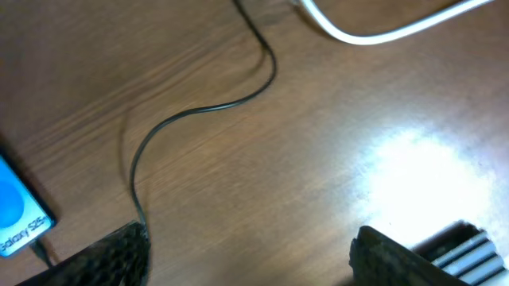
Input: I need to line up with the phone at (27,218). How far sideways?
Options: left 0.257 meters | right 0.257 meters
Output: left 0.257 meters
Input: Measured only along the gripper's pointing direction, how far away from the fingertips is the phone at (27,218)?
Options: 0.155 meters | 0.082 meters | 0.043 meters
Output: 0.155 meters
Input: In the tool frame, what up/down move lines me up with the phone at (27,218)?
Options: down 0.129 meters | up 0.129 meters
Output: down 0.129 meters
